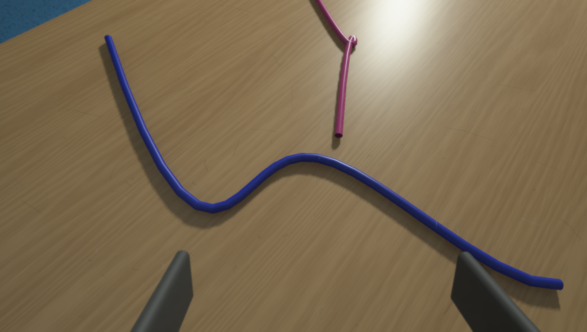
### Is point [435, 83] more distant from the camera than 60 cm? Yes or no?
No.

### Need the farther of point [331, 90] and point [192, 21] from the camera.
Point [192, 21].

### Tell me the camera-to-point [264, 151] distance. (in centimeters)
Approximately 21.4 cm.

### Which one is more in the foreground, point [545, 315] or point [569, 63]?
Point [545, 315].

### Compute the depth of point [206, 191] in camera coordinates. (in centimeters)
Approximately 19.7 cm.

